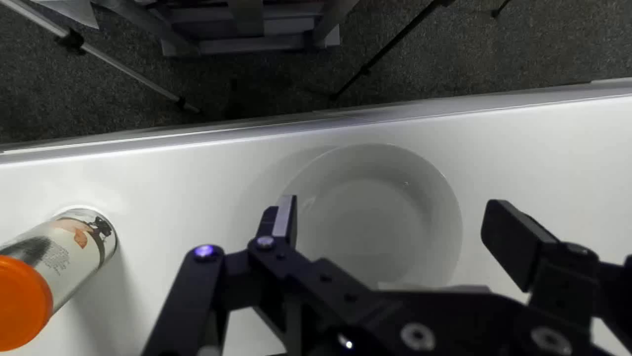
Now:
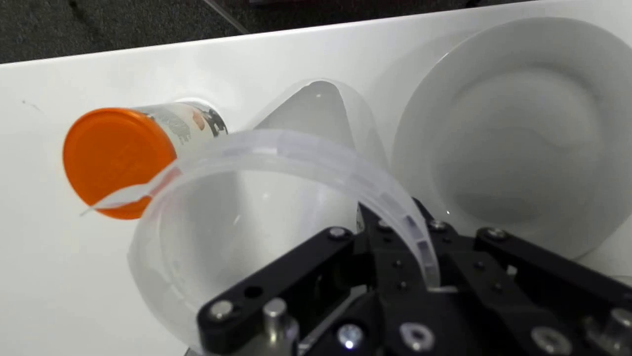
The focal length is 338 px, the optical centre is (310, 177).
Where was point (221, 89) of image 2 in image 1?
[108, 197]
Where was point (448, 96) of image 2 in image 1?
[306, 199]
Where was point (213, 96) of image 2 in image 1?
[100, 203]
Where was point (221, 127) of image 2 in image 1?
[108, 233]
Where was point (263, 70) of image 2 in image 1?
[147, 180]
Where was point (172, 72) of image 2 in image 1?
[58, 183]
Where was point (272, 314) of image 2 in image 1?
out of view
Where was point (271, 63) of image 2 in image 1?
[154, 174]
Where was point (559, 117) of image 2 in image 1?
[391, 211]
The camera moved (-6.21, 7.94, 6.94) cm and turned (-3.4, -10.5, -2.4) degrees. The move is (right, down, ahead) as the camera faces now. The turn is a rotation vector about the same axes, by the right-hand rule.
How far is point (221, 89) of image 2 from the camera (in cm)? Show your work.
Match in image 1: (108, 197)
Lens distortion: small
Without the rotation = (108, 197) rotated by (3.4, 10.5, 2.4) degrees = (185, 170)
Shift in y = 170 - 89 = 81 px
Pixels from centre = 170 - 177 = -7 px
Depth = (focal length * move down - pixels from centre * move ahead) / shift = (338 * 7.94 - (-7) * 6.94) / 81 = (2683.72 - (-48.58)) / 81 = 2732.3 / 81 = 33.7 cm
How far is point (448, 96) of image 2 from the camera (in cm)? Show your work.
Match in image 1: (306, 199)
Lens distortion: small
Without the rotation = (306, 199) rotated by (3.4, 10.5, 2.4) degrees = (368, 180)
Shift in y = 180 - 96 = 84 px
Pixels from centre = 180 - 177 = 3 px
Depth = (focal length * move down - pixels from centre * move ahead) / shift = (338 * 7.94 - 3 * 6.94) / 84 = (2683.72 - 20.82) / 84 = 2662.9 / 84 = 31.7 cm
